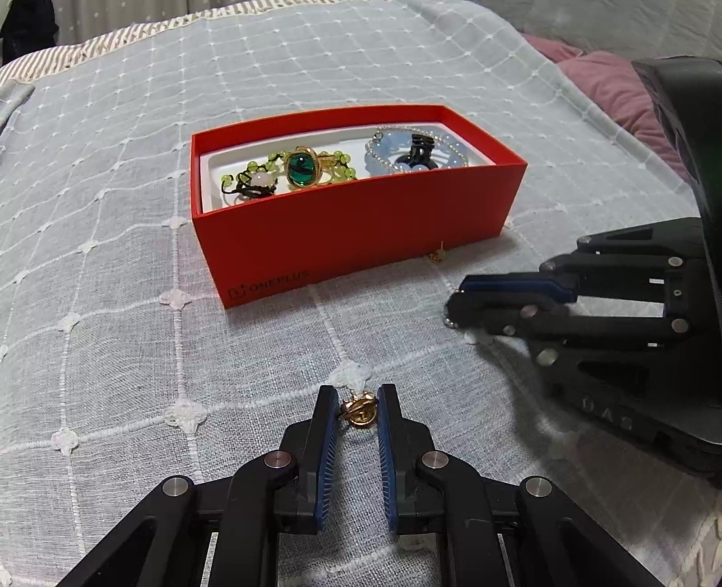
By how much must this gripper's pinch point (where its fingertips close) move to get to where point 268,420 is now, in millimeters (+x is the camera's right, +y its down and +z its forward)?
(-35, 10, -14)

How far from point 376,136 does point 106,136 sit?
0.42 m

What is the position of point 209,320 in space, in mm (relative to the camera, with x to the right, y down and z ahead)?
(-72, 8, 146)

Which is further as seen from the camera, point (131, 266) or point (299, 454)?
point (131, 266)

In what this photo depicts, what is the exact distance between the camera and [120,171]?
23.7 centimetres

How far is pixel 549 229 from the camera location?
0.21 meters

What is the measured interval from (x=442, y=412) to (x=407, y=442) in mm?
48

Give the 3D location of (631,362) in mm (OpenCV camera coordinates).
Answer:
(84, 18, 74)

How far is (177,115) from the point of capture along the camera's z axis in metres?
0.33

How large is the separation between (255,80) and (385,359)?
0.54 m

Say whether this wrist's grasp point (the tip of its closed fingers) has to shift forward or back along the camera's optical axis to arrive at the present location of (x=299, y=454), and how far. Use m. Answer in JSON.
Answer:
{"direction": "back", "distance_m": 0.052}

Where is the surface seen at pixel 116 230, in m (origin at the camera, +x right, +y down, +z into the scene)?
(-0.173, -0.052, 0.182)

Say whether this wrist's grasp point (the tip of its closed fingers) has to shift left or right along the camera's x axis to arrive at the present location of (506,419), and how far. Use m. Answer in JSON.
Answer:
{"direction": "right", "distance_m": 0.062}

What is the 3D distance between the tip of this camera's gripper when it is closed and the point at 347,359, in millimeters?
14

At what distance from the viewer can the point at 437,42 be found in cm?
54.9

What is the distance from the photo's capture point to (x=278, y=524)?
0.06m

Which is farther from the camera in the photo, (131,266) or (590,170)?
(590,170)

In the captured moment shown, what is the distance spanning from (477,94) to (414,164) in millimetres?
405

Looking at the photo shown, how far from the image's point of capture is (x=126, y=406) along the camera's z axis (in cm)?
11.1

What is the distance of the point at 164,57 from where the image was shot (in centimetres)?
47.9

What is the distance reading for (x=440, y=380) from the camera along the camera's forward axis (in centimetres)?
13.5

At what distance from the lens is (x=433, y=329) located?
15.2 cm

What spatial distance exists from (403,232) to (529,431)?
114 mm

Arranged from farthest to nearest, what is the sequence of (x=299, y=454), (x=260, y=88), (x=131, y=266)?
(x=260, y=88)
(x=131, y=266)
(x=299, y=454)

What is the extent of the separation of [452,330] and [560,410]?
0.07 metres

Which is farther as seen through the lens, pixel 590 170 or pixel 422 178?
pixel 590 170

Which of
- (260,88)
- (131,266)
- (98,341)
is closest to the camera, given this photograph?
(98,341)
